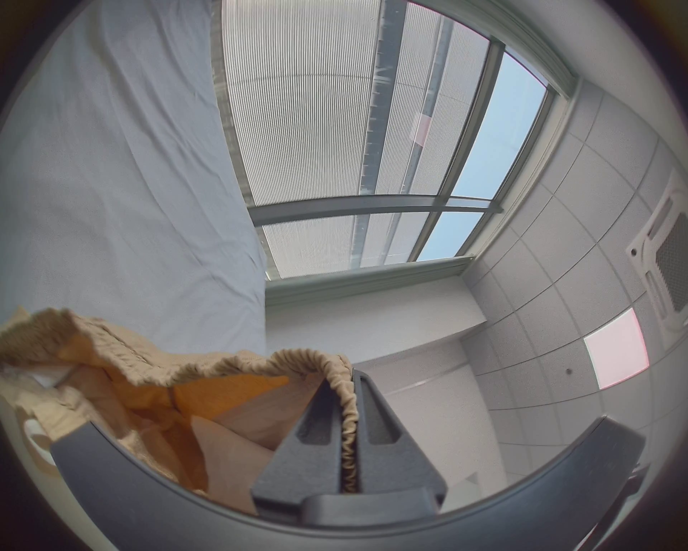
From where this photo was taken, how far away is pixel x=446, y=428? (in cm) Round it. Looks like 199 cm.
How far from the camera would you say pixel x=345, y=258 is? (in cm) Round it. 188 cm.
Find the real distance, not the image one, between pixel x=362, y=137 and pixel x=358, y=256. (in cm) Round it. About 111 cm, straight-line.
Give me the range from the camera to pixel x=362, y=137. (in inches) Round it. 41 in from the camera.
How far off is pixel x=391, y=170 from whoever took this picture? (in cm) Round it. Estimated at 130 cm.
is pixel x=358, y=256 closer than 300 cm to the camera yes
